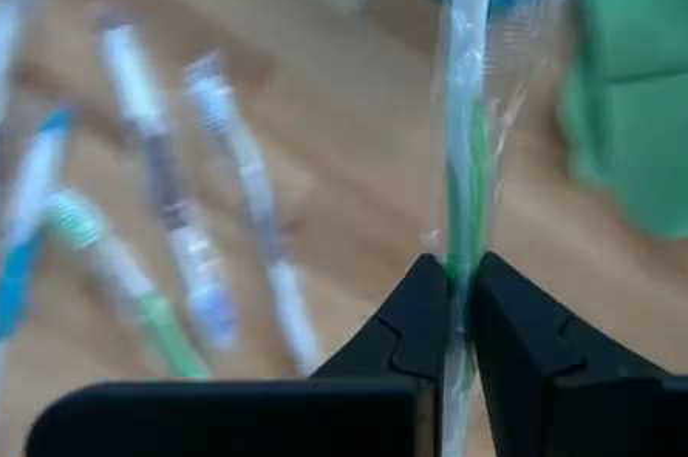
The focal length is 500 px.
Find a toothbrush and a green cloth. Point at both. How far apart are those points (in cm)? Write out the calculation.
Toothbrush: at (76, 221), depth ≈ 25.6 cm
Green cloth: at (654, 99), depth ≈ 27.7 cm
Offset across the image ≈ 31.4 cm
Depth offset = 27.7 − 25.6 = 2.1 cm
Straight-line distance = √(offset across the image² + depth offset²) = √(31.4² + 2.1²) = 31.5 cm
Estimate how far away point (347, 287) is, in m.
0.27
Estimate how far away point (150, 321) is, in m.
0.26
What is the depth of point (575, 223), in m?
0.28
